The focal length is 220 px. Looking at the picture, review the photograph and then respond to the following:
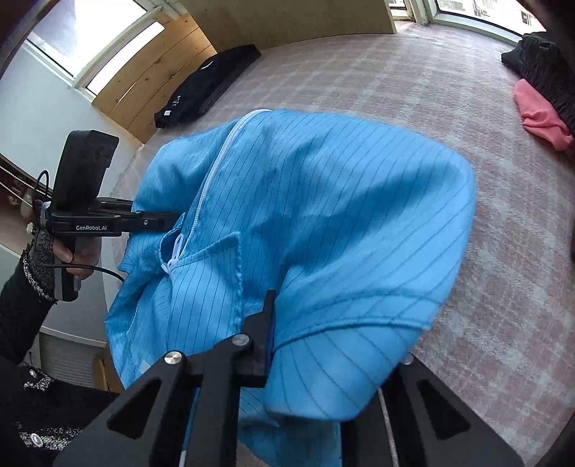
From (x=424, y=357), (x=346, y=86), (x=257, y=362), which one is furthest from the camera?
(x=346, y=86)

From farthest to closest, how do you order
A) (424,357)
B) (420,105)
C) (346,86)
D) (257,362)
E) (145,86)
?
(145,86)
(346,86)
(420,105)
(424,357)
(257,362)

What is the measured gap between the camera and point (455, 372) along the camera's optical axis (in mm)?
83

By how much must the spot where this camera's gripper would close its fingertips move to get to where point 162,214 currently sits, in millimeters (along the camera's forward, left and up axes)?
(65, 127, 62)

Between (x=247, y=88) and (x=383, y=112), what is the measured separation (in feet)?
0.986

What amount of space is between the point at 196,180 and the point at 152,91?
2.103ft

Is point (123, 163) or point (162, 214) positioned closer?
point (162, 214)

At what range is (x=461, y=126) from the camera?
5.09 inches

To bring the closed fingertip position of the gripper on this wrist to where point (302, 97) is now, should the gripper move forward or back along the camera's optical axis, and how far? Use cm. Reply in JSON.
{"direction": "forward", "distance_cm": 11.8}

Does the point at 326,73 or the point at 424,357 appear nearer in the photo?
the point at 424,357

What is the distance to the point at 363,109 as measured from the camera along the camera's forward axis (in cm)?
18.9

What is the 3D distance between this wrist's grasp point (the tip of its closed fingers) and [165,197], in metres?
0.161

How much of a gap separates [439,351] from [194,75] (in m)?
0.763

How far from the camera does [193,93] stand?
0.417 metres

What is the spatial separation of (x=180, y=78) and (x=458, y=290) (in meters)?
0.841

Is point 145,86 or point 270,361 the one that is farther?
point 145,86

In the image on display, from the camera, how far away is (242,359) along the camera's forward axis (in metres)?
0.069

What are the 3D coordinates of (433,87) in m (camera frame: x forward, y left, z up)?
(0.156, -0.157, 0.165)

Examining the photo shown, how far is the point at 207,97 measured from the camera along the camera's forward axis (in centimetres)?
40.6

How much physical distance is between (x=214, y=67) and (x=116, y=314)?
1.930 ft

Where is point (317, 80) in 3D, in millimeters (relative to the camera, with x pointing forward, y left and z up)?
(250, -41, 226)

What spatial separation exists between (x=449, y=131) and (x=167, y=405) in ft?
0.788

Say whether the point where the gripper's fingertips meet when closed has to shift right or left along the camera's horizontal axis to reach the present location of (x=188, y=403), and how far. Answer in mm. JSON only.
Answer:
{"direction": "left", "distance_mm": 36}

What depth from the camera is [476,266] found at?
9.9 cm

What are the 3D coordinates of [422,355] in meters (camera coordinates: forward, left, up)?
(0.099, -0.078, -0.068)

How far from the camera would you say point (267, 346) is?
0.075 m

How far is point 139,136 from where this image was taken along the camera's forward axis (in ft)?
1.879
